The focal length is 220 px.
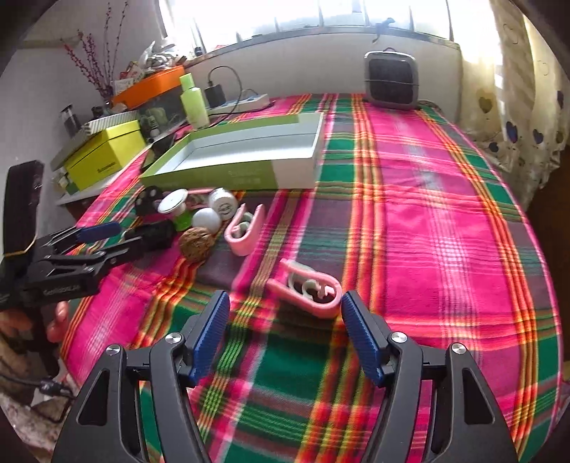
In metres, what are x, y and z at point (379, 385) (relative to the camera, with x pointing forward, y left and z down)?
(0.060, -0.035, 0.052)

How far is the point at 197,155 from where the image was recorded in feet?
1.111

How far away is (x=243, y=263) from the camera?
0.553 ft

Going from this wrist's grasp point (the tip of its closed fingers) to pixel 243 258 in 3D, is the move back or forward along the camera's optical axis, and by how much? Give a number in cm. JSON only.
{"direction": "forward", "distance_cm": 4.2}

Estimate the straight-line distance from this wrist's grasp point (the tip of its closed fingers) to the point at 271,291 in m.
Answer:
0.020

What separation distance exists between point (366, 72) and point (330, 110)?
0.130 meters

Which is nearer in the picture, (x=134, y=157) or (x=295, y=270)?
(x=295, y=270)

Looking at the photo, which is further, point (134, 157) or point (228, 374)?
point (134, 157)

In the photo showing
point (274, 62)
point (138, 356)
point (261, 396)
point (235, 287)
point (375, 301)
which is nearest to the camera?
point (138, 356)

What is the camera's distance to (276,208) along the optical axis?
0.670 ft

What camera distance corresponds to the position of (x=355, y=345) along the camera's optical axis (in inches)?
3.55

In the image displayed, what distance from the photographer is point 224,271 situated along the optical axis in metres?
0.165

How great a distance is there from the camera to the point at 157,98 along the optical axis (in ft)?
1.705

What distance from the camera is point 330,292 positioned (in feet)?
0.408

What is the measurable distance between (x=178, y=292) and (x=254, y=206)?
0.108 metres

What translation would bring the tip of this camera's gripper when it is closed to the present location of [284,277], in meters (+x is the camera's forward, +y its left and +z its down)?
(0.022, 0.000, -0.009)

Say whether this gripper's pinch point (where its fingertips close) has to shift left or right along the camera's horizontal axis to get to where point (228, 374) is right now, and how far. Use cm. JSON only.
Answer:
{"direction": "left", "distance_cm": 3.4}

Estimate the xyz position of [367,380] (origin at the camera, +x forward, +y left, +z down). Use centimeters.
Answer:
(9.5, -4.6, 7.7)

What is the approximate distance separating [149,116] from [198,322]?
79.0cm

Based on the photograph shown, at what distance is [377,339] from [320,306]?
46 millimetres

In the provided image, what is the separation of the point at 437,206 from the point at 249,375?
0.674 feet

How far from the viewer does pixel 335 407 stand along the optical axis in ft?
0.290

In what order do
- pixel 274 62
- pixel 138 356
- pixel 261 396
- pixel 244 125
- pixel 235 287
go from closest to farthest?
pixel 138 356 < pixel 261 396 < pixel 235 287 < pixel 244 125 < pixel 274 62

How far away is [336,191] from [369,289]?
0.347 feet

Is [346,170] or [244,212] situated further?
[346,170]

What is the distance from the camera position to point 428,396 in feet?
0.251

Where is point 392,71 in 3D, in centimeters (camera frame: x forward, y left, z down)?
(30.4, -22.1, -34.0)
